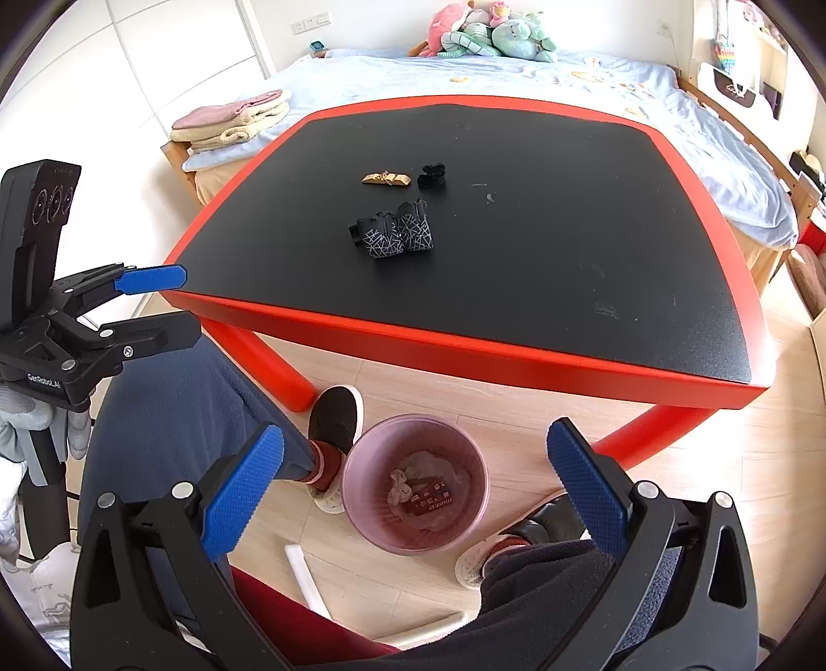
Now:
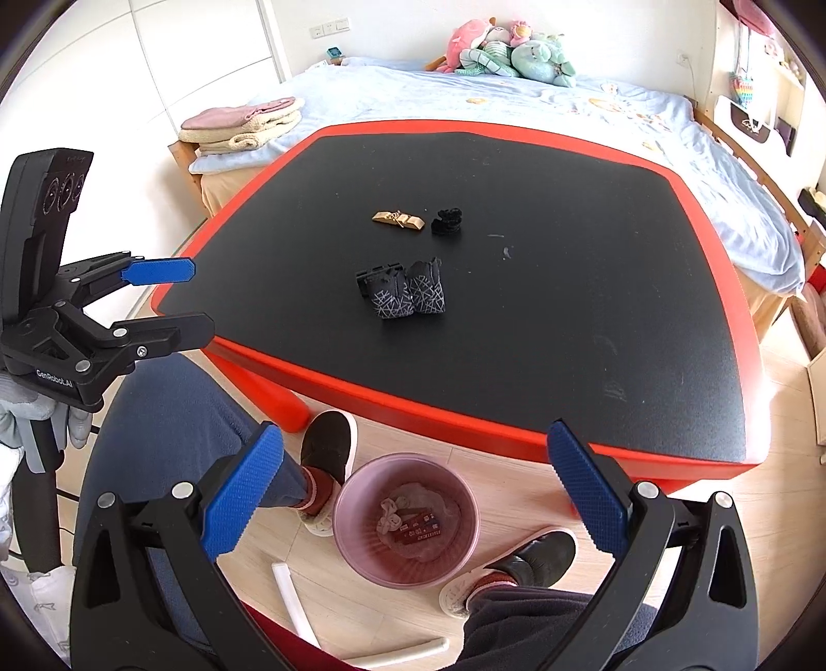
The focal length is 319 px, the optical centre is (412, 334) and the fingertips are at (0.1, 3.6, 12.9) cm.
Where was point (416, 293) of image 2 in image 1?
[404, 230]
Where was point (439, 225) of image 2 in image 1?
[424, 179]
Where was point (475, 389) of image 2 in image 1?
[467, 311]
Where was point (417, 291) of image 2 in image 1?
[405, 229]
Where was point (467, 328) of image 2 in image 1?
[455, 260]
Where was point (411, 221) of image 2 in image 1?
[398, 178]
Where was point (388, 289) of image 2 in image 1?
[377, 228]
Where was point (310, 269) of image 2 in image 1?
[305, 228]
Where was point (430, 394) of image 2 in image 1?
[424, 319]
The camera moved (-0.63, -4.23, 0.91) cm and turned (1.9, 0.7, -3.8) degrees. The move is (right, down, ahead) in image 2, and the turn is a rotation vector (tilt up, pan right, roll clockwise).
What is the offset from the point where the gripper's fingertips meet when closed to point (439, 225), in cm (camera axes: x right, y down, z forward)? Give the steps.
In image 1: (424, 179)
Lens distortion: too large to triangulate
Estimated depth ≈ 29.7 cm
Right of the camera ≈ 2.6 cm
Down from the camera ≈ -10.6 cm
From the fingertips = (right, down, depth) - fingertips = (2.6, -10.6, 29.7) - (0.1, 3.6, 12.9) = (2.5, -14.2, 16.8) cm
Would closing now pinch that exact spot? no
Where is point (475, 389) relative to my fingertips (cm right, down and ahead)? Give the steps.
In image 1: (467, 311)
Lens distortion: small
With the camera's turn undone = (467, 311) rotated by (-1.9, -0.7, 3.8) degrees = (464, 325)
Disparity in y = 325 - 389 = -64 px
Pixels from centre = 325 - 334 = -9 px
Depth = (focal length · move down - pixels from centre · move ahead) / disparity = (319 · (-4.23) - (-9) · 0.91) / (-64) = (-1349.37 - (-8.19)) / (-64) = -1341.18 / (-64) = 21.0 cm
Right of the camera ≈ 4.3 cm
Down from the camera ≈ 3.7 cm
From the fingertips = (right, down, depth) - fingertips = (4.3, 3.7, 21.0) - (0.1, 3.6, 12.9) = (4.2, 0.1, 8.1) cm
Would closing now pinch that exact spot? no
